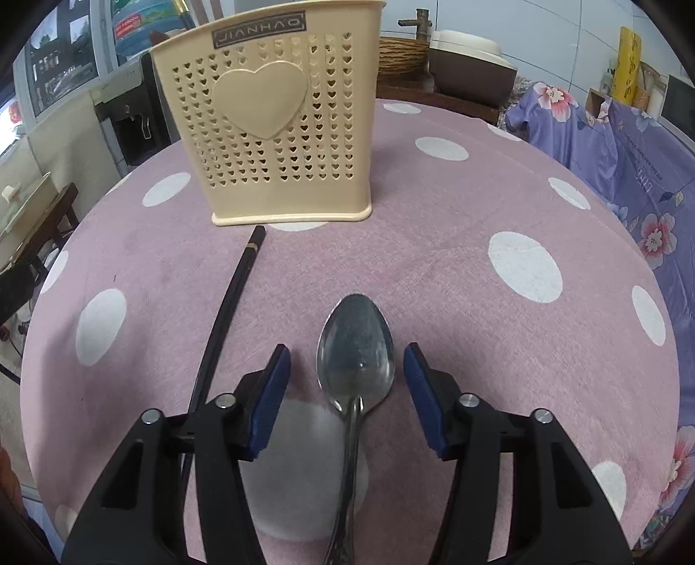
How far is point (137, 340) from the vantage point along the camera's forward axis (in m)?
0.134

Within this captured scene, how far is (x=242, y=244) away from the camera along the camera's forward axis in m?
0.184

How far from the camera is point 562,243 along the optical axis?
18.4 cm

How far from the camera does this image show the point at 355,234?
187 mm

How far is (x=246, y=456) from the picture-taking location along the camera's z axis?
0.061m

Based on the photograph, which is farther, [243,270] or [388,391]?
[243,270]

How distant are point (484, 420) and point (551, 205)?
0.892ft

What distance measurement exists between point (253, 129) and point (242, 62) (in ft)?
0.149

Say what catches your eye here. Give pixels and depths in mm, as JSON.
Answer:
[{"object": "black chopstick", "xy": [226, 304], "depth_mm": 149}, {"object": "spoon", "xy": [355, 348], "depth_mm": 118}, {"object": "dotted tablecloth", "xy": [478, 183], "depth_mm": 236}, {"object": "holder", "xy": [278, 122], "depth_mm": 135}]

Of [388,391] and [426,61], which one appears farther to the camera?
[426,61]

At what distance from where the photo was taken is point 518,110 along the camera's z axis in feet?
1.534

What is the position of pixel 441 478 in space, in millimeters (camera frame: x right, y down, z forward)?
(43, 89, 91)

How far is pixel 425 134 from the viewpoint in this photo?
314 mm

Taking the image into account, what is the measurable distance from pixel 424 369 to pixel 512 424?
41 millimetres

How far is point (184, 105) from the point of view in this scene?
11.7cm

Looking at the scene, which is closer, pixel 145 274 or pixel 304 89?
pixel 304 89

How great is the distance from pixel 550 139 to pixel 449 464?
2.328ft

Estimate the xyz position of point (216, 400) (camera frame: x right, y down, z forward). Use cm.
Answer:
(-4.2, 3.9, 7.3)
